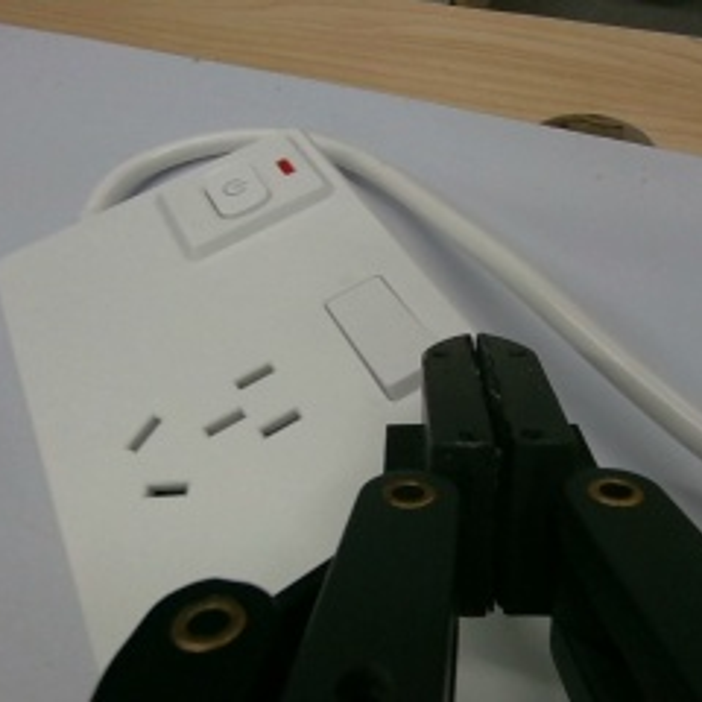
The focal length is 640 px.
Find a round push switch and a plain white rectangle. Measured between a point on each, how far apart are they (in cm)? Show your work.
Round push switch: at (232, 191), depth ~ 15.4 cm
Plain white rectangle: at (381, 334), depth ~ 12.7 cm
Difference across the image ~ 5.2 cm
Depth difference = 15.4 - 12.7 = 2.7 cm
Distance = sqrt(difference across the image**2 + depth difference**2) = sqrt(5.2**2 + 2.7**2) = 5.9 cm
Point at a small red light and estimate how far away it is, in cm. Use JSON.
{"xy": [288, 168], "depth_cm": 15.8}
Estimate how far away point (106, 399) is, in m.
0.13
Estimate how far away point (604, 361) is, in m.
0.12
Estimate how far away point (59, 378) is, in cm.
13.1
